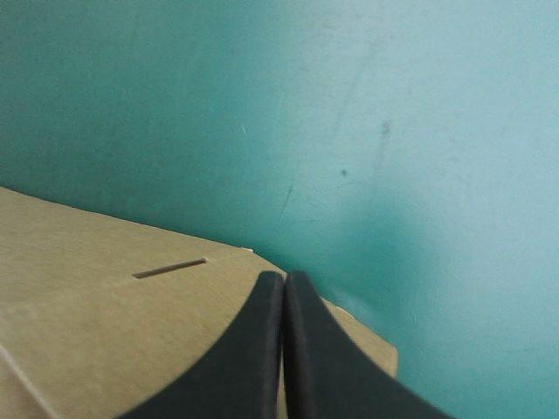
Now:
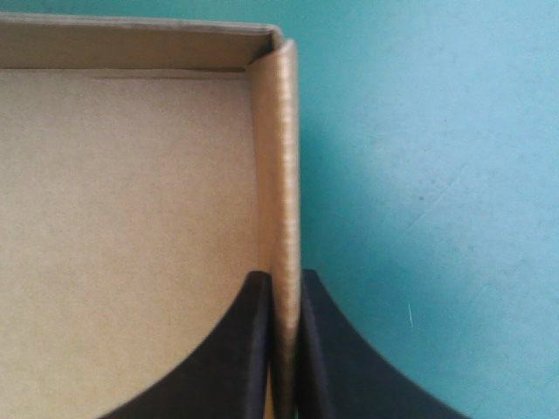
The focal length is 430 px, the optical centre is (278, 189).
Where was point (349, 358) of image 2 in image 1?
on the gripper
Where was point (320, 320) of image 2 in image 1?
on the gripper
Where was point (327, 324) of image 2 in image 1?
on the gripper
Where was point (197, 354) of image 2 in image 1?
on the gripper
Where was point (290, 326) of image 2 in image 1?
moved
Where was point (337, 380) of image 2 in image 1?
on the gripper
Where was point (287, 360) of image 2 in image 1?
on the gripper
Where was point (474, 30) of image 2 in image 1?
out of view
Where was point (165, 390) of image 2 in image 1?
on the gripper
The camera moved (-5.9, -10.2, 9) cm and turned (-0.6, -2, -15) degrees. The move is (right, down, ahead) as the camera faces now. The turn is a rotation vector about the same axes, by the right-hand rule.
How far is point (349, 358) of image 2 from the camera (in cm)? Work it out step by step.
In image 1: it moves with the camera, so can't triangulate
Depth by eye ≈ 7.7 cm
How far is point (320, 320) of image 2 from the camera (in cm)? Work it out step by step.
In image 1: it moves with the camera, so can't triangulate
Depth by eye ≈ 9.1 cm
